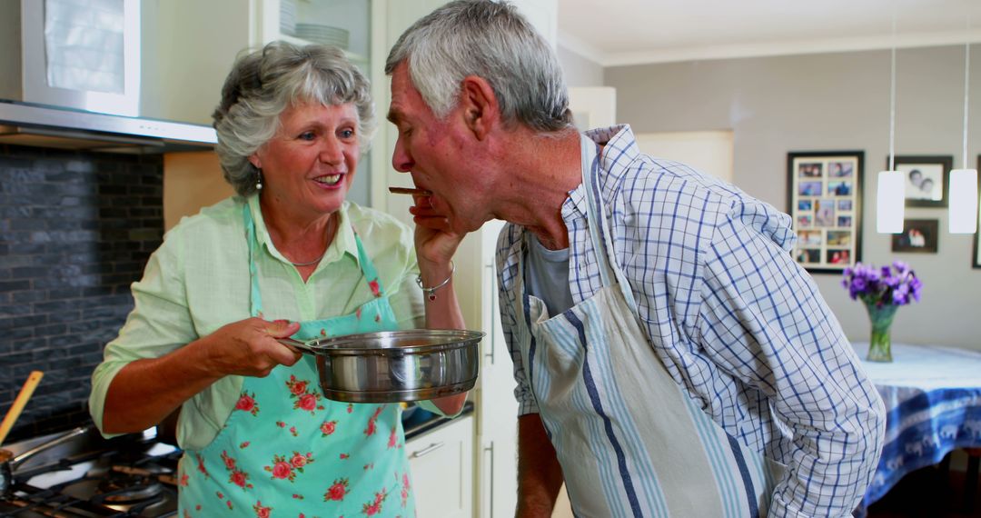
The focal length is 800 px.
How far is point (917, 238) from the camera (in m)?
5.723
